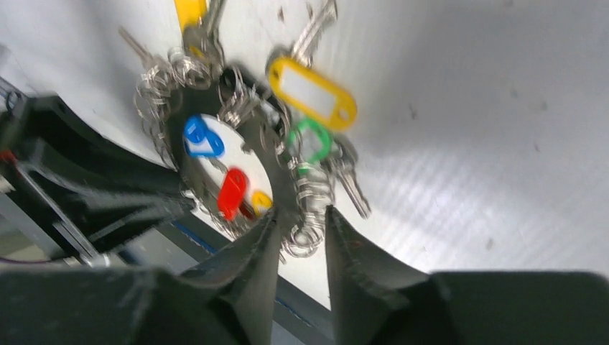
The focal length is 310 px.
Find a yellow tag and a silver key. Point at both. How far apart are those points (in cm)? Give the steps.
Yellow tag: pixel (307, 91), depth ≈ 15.1 cm
Silver key: pixel (305, 46), depth ≈ 13.8 cm
Gap across the image ≈ 1.7 cm
Depth gap = 15.1 - 13.8 = 1.3 cm
Straight-line distance = sqrt(gap across the image^2 + depth gap^2) = sqrt(1.7^2 + 1.3^2) = 2.1 cm
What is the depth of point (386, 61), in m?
0.122
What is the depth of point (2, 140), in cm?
18.0
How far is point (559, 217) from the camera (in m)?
0.118
